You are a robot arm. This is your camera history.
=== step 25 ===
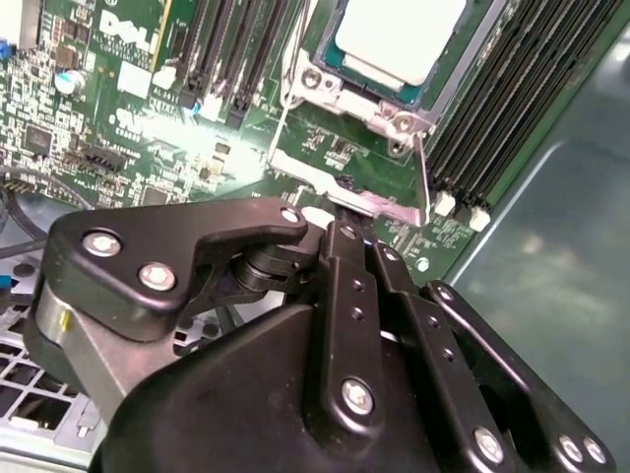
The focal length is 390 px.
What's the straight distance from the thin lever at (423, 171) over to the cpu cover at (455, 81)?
approximately 4.2 cm
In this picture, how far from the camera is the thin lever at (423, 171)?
approximately 18.3 cm
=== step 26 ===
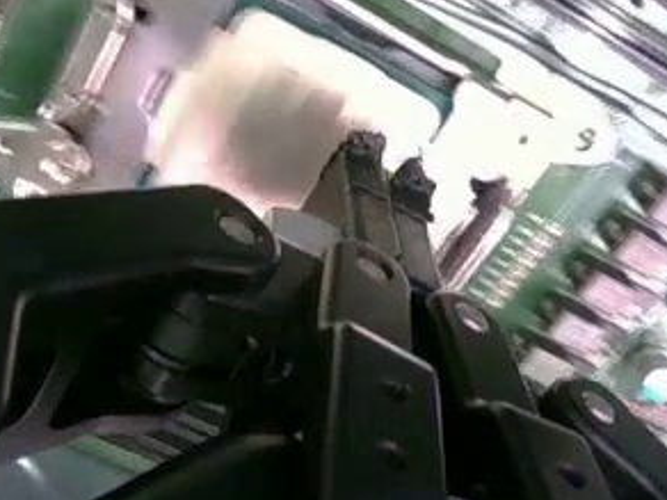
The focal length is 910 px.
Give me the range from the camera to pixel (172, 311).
approximately 10.5 cm
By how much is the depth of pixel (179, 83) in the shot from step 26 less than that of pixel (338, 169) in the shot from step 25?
3.8 cm
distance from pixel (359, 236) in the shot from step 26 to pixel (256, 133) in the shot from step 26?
approximately 3.3 cm
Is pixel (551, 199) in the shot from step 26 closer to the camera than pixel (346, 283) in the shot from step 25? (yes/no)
no
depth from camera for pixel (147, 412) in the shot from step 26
approximately 10.5 cm
